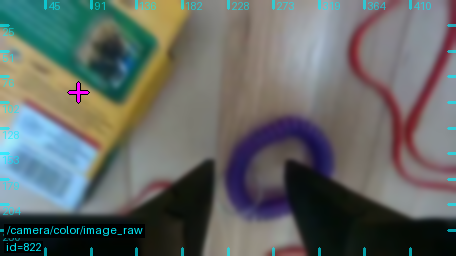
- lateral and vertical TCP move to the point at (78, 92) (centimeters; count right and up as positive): (-7.5, +3.6)
